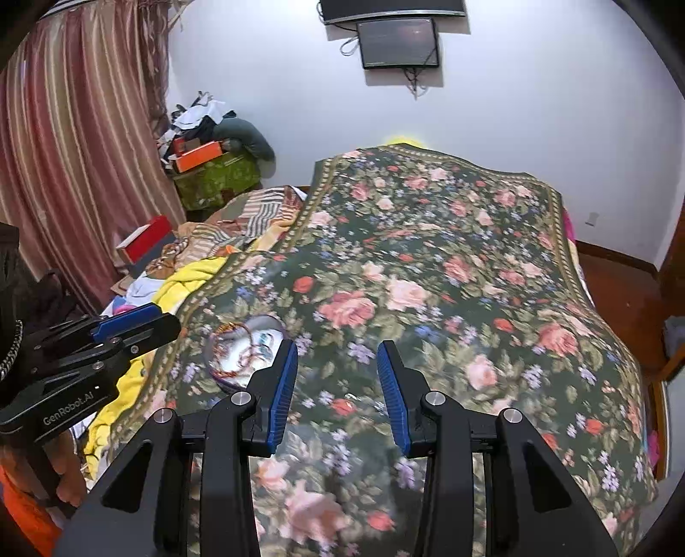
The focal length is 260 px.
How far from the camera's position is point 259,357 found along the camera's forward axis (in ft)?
0.886

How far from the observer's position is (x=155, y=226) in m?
1.011

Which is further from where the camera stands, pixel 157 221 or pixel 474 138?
pixel 474 138

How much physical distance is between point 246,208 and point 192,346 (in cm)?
90.5

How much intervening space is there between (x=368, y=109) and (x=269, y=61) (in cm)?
71.1

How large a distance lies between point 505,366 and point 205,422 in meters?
0.275

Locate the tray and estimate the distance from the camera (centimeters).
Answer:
(240, 356), 27.4 centimeters

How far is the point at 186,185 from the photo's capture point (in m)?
1.450

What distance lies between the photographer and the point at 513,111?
90.4 centimetres

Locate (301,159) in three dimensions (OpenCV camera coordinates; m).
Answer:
(-0.214, -0.811, 1.593)

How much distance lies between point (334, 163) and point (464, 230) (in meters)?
0.396

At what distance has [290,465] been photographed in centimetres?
19.7

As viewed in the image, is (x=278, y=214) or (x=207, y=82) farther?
(x=207, y=82)

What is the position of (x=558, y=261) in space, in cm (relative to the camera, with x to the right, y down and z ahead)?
(55.2, -5.5, 47.5)

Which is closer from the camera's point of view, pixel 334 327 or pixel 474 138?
pixel 334 327

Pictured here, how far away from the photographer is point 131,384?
372 mm

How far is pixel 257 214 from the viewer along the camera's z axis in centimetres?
107.2

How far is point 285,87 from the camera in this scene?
4.134ft
